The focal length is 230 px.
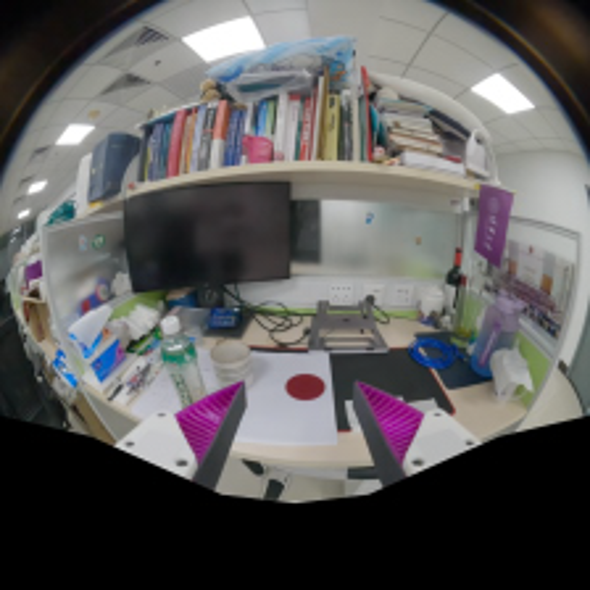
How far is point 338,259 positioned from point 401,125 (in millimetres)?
511

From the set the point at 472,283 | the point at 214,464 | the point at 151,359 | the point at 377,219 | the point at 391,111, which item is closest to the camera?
the point at 214,464

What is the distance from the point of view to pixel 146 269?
0.638 metres

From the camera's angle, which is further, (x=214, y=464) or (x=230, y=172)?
(x=230, y=172)

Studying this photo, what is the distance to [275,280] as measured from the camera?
76.1cm

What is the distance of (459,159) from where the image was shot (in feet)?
1.285

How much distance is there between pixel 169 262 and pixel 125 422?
125.9cm

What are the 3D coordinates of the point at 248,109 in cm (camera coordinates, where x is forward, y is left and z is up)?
(49.3, 13.6, 53.6)

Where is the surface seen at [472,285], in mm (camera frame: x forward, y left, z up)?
(574, -566, 27)

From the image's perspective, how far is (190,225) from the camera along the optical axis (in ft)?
2.075

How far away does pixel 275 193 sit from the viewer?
2.157 ft

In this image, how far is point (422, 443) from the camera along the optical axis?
0.069 m

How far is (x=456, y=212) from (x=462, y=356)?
519 mm

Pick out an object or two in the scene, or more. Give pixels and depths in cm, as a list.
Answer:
- monitor [209, 235]: 65.9 cm

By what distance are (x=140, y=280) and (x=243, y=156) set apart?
0.510 m

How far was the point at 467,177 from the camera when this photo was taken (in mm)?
414

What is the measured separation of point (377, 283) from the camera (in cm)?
78.3

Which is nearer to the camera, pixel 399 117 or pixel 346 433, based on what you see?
pixel 346 433
